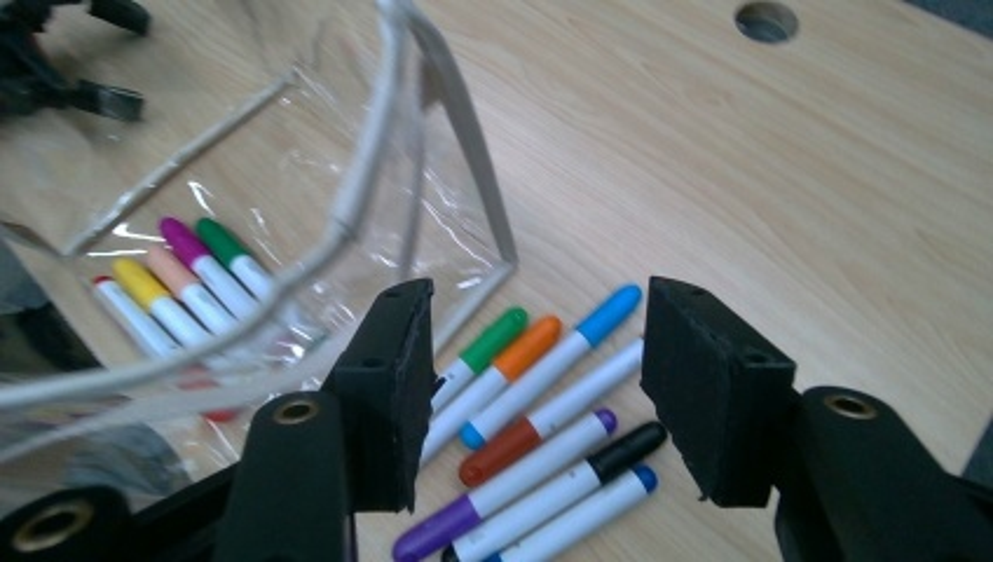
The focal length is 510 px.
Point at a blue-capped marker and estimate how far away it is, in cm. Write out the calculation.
Position in the image: (614, 310)
Edge pixels: (465, 444), (638, 289)
Size in pixels = √((638 − 465)² + (444 − 289)²) = 232 px
Physical size ≈ 13.4 cm
Distance from the camera = focal length × physical size ÷ size in pixels = 510 × 13.4 ÷ 232 = 29.5 cm
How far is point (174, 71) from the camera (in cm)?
41.1
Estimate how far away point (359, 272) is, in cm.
33.1
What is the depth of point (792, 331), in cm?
30.4
